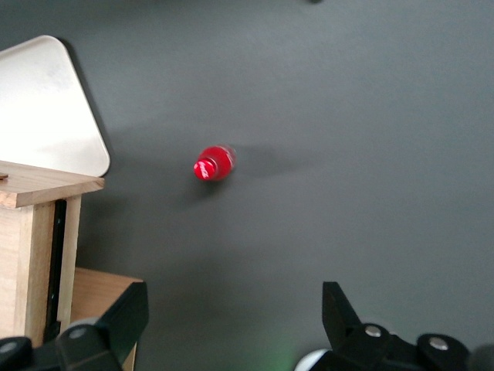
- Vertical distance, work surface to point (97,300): 9.6cm
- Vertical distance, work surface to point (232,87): 0.0cm
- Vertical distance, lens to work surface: 57.2cm
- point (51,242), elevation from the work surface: 25.1cm
